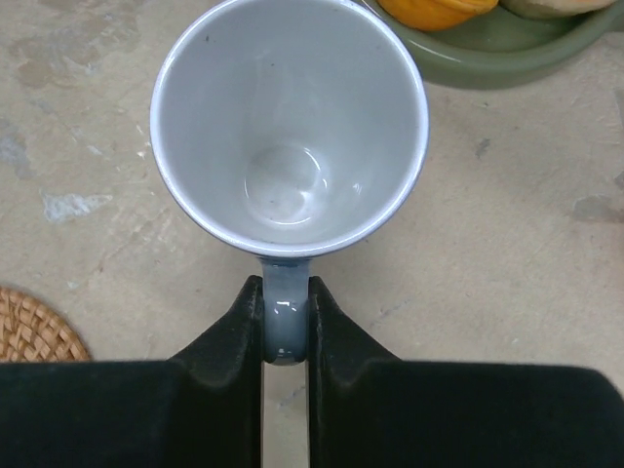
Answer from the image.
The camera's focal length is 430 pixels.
Operator: Determine the distance from the surface at (601, 288) to the surface at (84, 214).
Robot: 239 millimetres
Operator: Determine the distance from the surface at (299, 249) to the surface at (586, 155).
Robot: 181 millimetres
Operator: Determine the distance from the surface at (228, 81) to the surface at (114, 231).
Robot: 96 millimetres
Operator: the surface at (586, 155) vs the surface at (228, 81), which is further away
Robot: the surface at (586, 155)
